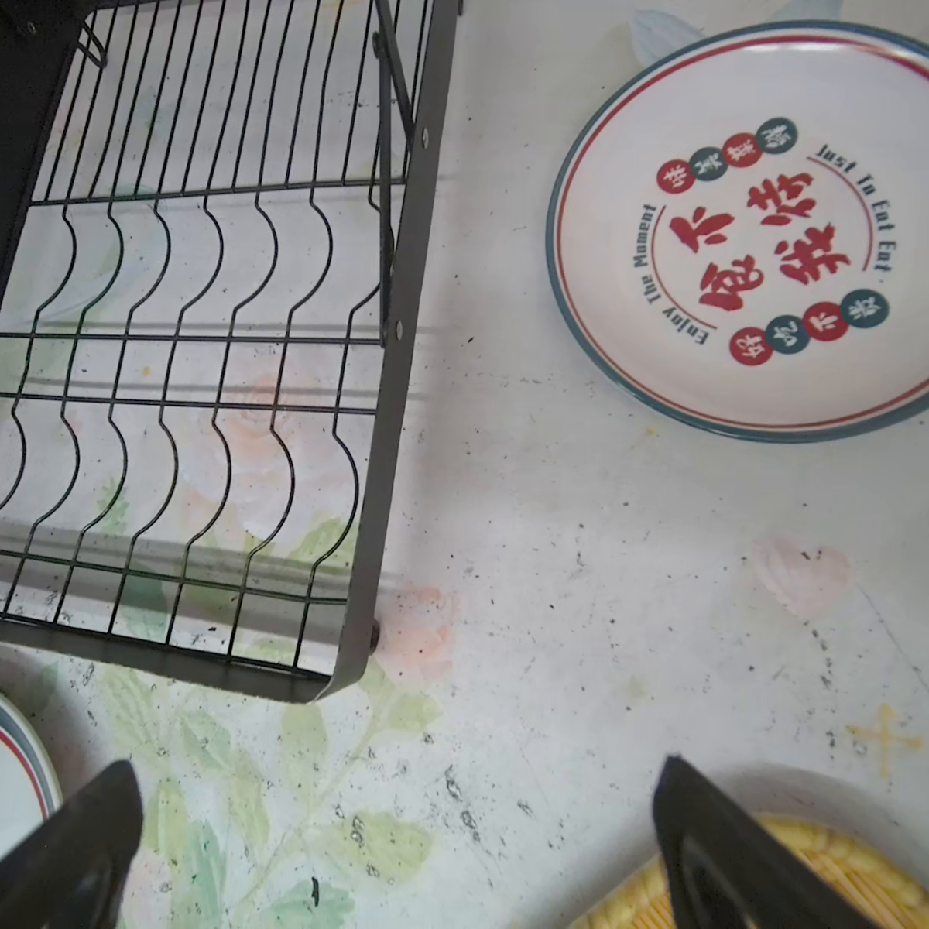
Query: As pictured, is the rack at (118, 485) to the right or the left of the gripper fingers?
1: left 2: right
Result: 1: left
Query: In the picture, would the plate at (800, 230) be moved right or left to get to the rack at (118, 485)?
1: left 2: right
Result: 1: left
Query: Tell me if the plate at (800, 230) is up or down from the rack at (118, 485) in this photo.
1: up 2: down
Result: 1: up
